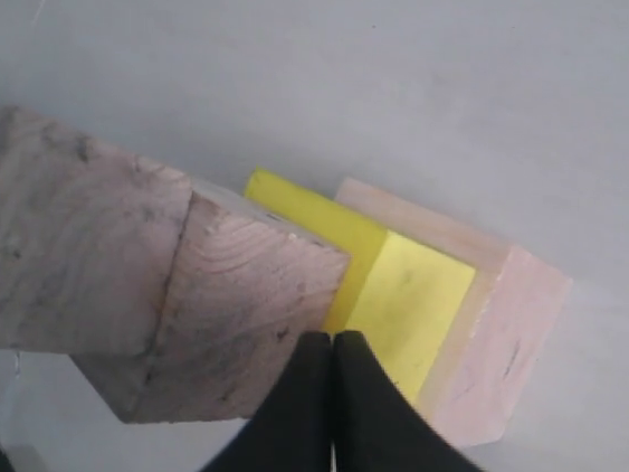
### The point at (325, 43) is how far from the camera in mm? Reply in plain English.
I'd estimate 371 mm.

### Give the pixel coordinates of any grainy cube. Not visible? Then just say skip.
(250, 310)

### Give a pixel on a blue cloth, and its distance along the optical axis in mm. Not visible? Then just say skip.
skip

